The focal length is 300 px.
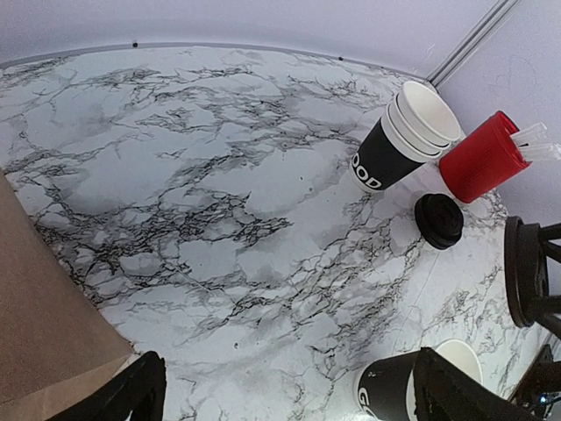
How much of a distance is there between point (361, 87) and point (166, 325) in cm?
50.7

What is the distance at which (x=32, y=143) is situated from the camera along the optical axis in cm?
24.7

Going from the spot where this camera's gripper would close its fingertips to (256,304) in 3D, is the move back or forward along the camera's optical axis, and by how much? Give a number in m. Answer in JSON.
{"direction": "forward", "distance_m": 0.181}

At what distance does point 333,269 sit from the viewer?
0.322 meters

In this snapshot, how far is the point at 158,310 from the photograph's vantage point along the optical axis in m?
0.238

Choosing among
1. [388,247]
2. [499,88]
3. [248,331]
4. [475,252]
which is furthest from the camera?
[499,88]

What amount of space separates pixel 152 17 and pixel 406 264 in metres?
0.523

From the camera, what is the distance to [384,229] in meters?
0.377

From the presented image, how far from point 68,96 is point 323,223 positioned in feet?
1.199

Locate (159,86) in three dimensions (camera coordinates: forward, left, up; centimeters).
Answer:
(34.5, 16.7, 17.3)

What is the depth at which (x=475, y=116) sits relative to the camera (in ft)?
2.136

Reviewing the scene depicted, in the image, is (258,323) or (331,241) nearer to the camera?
(258,323)

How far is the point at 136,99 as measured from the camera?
323 mm

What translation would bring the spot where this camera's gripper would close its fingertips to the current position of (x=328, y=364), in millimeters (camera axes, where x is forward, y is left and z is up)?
(179, -42, -96)

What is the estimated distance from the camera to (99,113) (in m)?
0.295

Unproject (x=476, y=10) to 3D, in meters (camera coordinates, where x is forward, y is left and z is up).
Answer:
(0.494, -0.461, 0.496)

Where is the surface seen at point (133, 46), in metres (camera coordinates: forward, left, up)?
(0.390, 0.251, 0.279)

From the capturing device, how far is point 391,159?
1.067 feet

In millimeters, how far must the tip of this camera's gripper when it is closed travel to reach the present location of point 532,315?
180

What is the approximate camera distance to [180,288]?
0.835 ft

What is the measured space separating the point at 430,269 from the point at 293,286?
0.213 metres

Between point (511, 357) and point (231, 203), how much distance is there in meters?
0.526

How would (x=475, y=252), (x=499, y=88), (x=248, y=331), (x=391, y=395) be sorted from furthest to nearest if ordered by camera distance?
(x=499, y=88), (x=475, y=252), (x=248, y=331), (x=391, y=395)

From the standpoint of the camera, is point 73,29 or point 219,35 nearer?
point 73,29

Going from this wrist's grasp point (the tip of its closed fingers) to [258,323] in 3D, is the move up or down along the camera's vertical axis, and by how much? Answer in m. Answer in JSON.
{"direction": "down", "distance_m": 0.048}

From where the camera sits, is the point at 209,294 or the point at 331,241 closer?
the point at 209,294

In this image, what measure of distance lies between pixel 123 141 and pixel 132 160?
0.096 feet
